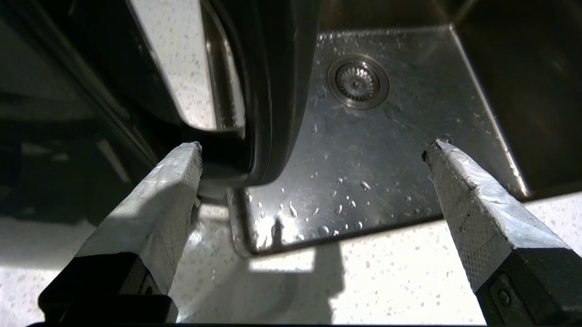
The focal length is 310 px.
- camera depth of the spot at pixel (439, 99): 573 mm.
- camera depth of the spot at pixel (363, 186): 501 mm.
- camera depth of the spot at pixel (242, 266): 216 mm.
